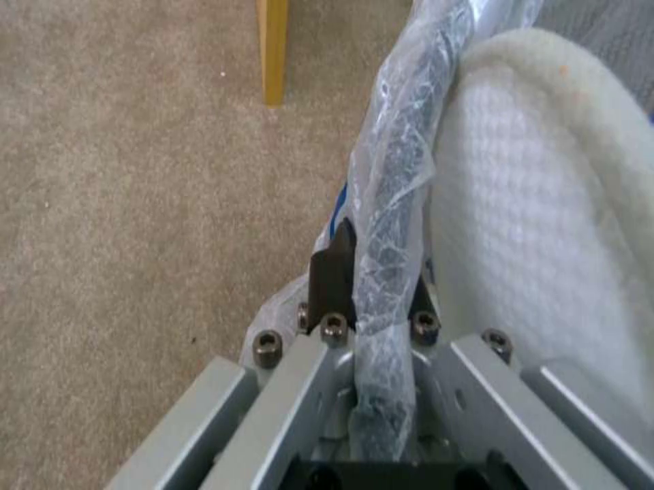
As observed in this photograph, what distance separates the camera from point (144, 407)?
0.303 metres

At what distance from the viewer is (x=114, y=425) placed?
294mm

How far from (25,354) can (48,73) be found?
281 mm

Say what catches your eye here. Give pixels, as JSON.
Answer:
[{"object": "white slipper", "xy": [538, 205]}]

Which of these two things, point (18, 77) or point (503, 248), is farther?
point (18, 77)

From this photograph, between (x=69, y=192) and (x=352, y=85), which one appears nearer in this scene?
(x=69, y=192)

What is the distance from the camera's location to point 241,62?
488 millimetres

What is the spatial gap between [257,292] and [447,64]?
0.289 m

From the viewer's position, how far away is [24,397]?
291 millimetres

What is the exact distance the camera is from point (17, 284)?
1.066 feet

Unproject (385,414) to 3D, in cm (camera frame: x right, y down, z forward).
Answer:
(1.6, 3.5, 9.3)

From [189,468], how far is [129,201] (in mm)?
375

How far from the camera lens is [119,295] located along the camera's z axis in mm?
336

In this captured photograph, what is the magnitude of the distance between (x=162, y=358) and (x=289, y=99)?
304mm

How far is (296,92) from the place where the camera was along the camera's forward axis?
1.585ft

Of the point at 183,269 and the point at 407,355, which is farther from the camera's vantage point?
the point at 183,269

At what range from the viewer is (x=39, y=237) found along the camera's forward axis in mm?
345

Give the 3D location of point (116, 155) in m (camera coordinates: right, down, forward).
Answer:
(-0.251, -0.082, 0.395)
